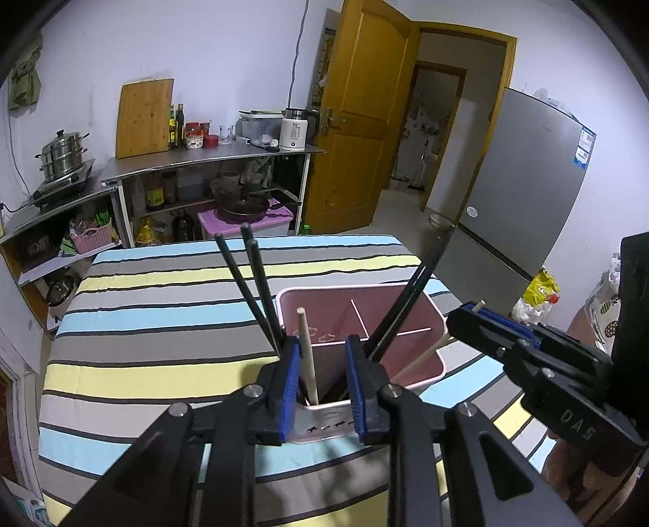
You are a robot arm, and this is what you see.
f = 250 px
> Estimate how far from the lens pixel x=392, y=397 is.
roughly 76 millimeters
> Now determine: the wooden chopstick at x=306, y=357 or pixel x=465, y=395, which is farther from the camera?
pixel x=465, y=395
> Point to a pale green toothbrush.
pale green toothbrush not found
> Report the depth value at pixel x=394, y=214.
roughly 2635 millimeters
